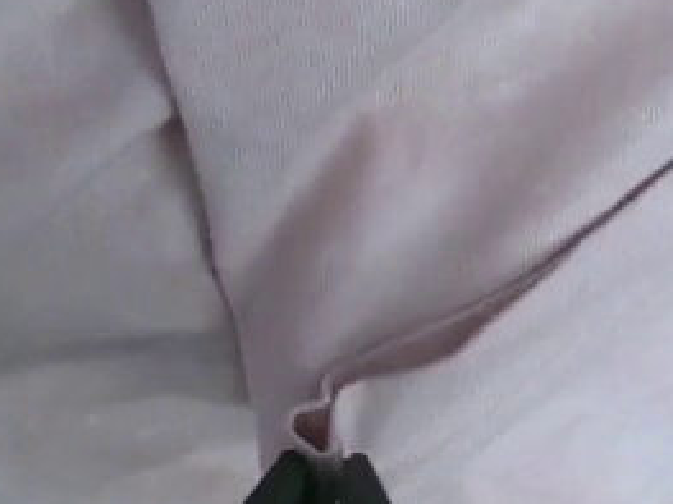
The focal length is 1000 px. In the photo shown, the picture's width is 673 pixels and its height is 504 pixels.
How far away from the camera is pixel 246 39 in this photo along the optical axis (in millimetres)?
139

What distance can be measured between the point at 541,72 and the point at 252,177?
0.166 ft

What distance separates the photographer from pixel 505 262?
6.75 inches

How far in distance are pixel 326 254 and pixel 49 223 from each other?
4.3 cm

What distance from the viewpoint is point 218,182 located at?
15.1cm

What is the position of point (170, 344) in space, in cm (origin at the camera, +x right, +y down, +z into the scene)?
(-2.8, 1.6, 16.9)

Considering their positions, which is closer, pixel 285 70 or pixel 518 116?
pixel 285 70

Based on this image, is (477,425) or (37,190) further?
(477,425)

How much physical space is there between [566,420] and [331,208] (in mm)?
87

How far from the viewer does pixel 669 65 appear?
0.17 m

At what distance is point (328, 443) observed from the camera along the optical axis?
165 mm

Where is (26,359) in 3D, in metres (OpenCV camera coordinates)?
(-0.050, 0.017, 0.161)

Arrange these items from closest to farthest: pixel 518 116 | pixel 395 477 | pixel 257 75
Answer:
pixel 257 75 < pixel 518 116 < pixel 395 477

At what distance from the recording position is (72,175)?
0.15 metres

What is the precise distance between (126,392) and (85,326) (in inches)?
0.62

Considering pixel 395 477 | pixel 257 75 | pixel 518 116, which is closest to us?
pixel 257 75

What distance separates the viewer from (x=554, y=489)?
225 millimetres

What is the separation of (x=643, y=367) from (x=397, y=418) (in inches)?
2.84

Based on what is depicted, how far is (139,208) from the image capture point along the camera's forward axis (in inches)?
6.11

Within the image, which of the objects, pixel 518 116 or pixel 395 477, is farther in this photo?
pixel 395 477

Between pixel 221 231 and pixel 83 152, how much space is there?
0.079 feet

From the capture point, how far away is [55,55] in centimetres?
13.9

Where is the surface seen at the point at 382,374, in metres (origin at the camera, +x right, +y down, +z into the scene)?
(0.008, 0.021, 0.170)
